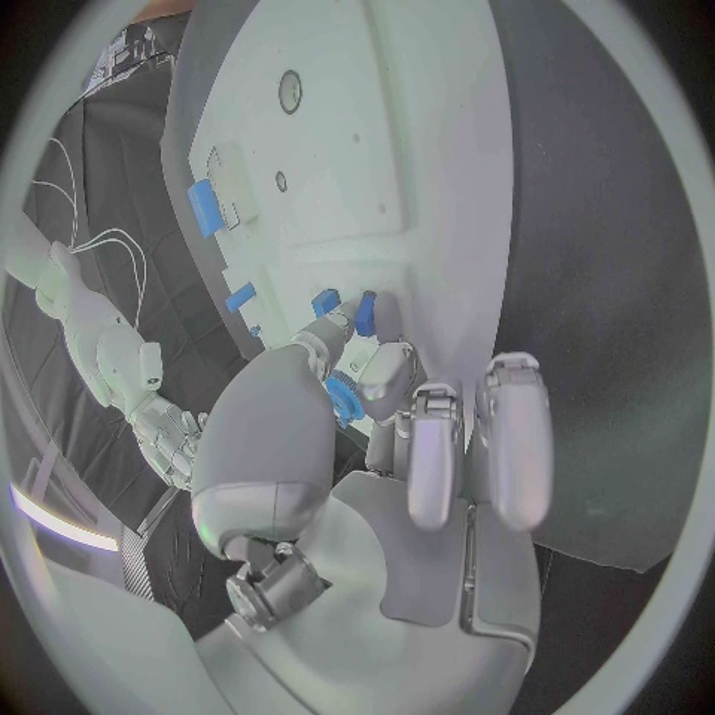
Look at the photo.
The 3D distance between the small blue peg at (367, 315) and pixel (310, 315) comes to 9.0 cm.
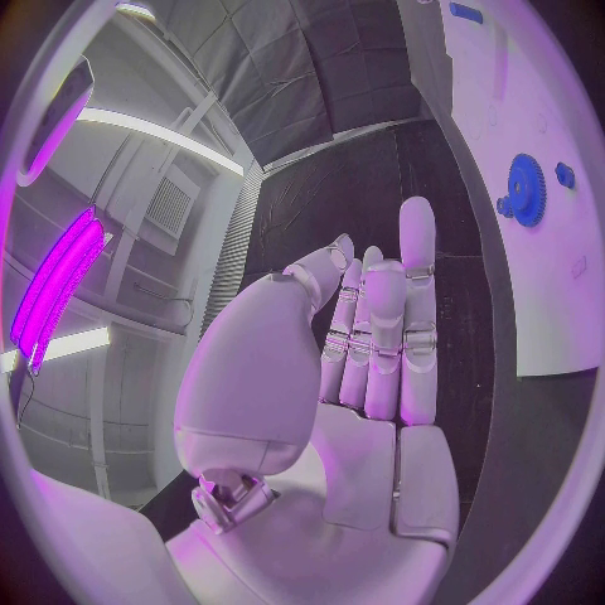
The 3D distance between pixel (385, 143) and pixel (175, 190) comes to 211.4 cm.
